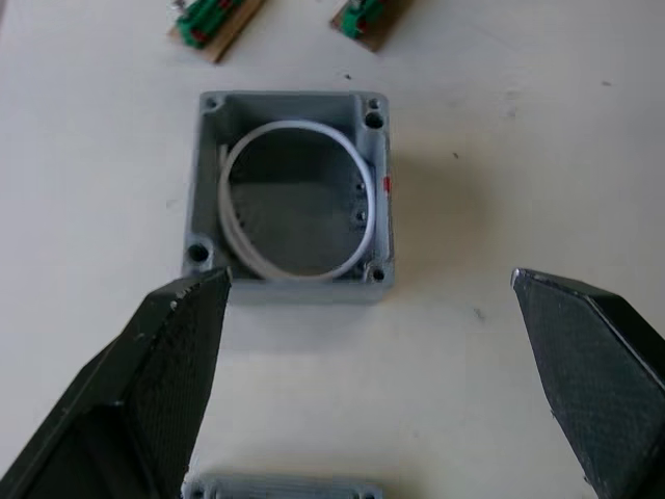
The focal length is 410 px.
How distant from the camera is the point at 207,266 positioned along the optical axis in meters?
0.14

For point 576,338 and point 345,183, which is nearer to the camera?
point 576,338

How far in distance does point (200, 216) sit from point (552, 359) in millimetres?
117

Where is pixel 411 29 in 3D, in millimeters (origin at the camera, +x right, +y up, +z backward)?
(43, 117, -214)

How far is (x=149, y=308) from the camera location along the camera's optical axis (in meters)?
0.07

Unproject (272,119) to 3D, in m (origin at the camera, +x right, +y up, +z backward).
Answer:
(-0.024, 0.054, -0.168)

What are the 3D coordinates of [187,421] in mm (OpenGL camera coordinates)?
(-26, -31, -73)

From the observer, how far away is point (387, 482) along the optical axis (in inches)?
6.09

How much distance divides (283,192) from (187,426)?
118mm

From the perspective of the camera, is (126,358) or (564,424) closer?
(126,358)

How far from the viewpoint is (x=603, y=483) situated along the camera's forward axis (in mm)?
70

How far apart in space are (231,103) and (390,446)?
0.485ft

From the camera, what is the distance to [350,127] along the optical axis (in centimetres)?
17.2

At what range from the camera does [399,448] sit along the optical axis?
0.520ft

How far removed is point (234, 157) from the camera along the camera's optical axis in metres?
0.17

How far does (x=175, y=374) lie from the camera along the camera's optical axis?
0.07 m

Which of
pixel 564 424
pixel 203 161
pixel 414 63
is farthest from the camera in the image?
pixel 414 63

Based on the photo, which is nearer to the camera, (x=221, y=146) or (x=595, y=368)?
(x=595, y=368)

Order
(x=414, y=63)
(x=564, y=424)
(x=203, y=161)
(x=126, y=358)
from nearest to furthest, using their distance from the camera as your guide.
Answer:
1. (x=126, y=358)
2. (x=564, y=424)
3. (x=203, y=161)
4. (x=414, y=63)

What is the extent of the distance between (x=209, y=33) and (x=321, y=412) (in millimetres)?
187

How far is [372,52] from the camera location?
0.21 metres
